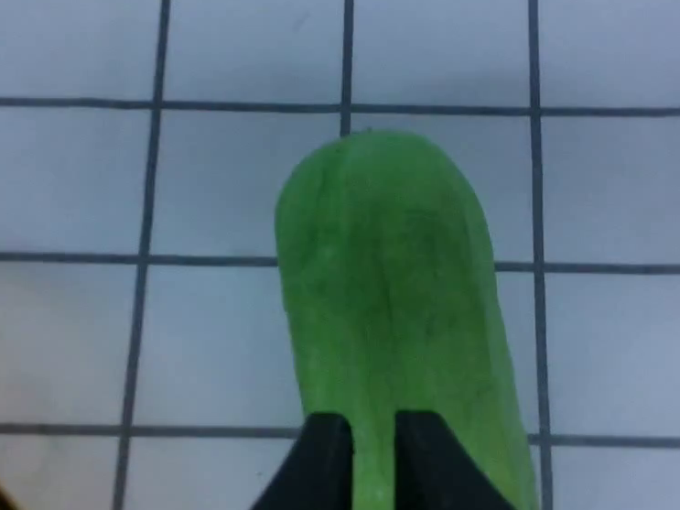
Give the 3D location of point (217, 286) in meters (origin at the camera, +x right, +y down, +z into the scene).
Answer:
(-0.030, 0.008, 0.201)

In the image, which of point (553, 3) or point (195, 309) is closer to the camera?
point (195, 309)

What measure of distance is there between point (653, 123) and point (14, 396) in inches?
6.67

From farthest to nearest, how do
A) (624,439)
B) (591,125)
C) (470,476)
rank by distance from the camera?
(591,125)
(624,439)
(470,476)

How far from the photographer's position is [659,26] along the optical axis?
21.8 cm

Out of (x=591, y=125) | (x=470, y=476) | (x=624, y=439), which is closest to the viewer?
(x=470, y=476)

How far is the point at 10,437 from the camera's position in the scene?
19.1 centimetres

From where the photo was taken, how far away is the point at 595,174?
207mm

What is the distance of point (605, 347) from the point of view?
196mm

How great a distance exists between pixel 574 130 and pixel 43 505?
6.11 inches

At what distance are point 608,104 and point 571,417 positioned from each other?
8.0cm

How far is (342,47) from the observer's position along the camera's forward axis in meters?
0.22

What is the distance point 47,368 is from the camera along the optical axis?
196 mm

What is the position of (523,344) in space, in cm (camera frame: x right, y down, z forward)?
(4.3, 2.1, 19.6)

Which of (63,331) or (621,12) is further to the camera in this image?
(621,12)

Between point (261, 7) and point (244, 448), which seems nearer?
point (244, 448)

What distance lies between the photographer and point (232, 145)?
0.690 ft

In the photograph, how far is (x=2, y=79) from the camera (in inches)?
8.50

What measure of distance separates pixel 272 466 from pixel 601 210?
3.97 inches

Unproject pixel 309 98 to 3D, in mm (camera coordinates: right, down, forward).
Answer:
(-8, -40, 214)

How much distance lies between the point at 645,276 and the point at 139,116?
5.19 inches

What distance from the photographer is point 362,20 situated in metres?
0.22

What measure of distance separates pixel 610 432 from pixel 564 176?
0.207ft
